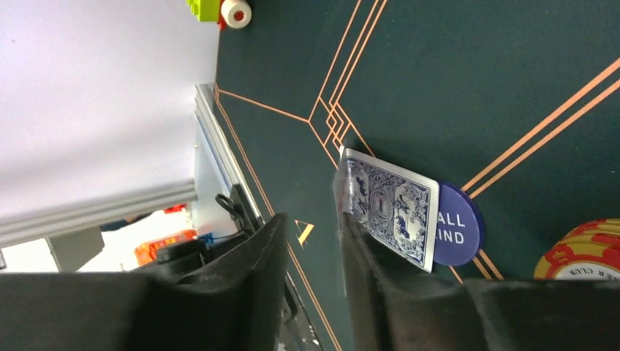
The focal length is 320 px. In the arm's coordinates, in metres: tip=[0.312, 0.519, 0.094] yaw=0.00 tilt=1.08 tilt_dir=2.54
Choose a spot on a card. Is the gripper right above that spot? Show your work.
Card: pixel (390, 199)
Going straight down, the gripper lands at: (413, 206)
Offset right in the picture: about -0.019 m
Offset up in the picture: about -0.002 m
Picture right, in the arm's axes = (cos(yaw), sin(yaw)) = (cos(0.00), sin(0.00)) = (1.000, 0.000)
Picture up, in the arm's axes = (-sin(yaw), cos(yaw)) = (0.000, 1.000)
Move = offset right * picture right + offset up * picture up = -0.019 * (1.000, 0.000) + (-0.002) * (0.000, 1.000) = (-0.019, -0.002) m
Goal = tip + move = (0.312, 0.519) + (-0.019, -0.002) = (0.293, 0.517) m
Length of the move = sqrt((-0.019)^2 + (-0.002)^2) = 0.019 m
Lined up (within 0.02 m)? 0.019 < 0.02, so yes
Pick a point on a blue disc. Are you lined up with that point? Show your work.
Blue disc: pixel (459, 235)
Going straight down, the gripper lands at: (413, 206)
Offset right in the picture: about 0.029 m
Offset up in the picture: about -0.007 m
Picture right, in the arm's axes = (cos(yaw), sin(yaw)) = (cos(0.00), sin(0.00)) = (1.000, 0.000)
Picture up, in the arm's axes = (-sin(yaw), cos(yaw)) = (0.000, 1.000)
Move = offset right * picture right + offset up * picture up = 0.029 * (1.000, 0.000) + (-0.007) * (0.000, 1.000) = (0.029, -0.007) m
Goal = tip + move = (0.312, 0.519) + (0.029, -0.007) = (0.341, 0.512) m
Length of the move = sqrt(0.029^2 + (-0.007)^2) = 0.030 m
Lined up (within 0.02 m)? 0.030 >= 0.02, so no
